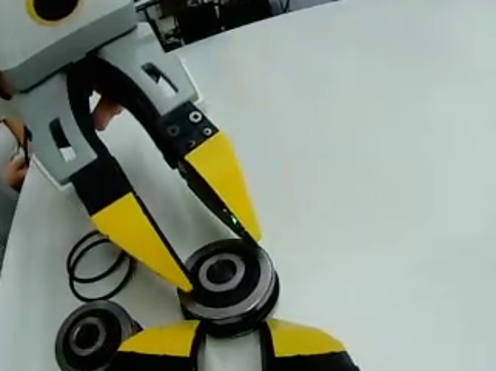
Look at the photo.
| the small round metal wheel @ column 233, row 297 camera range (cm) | 11.9 |
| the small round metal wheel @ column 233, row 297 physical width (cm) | 3.4 |
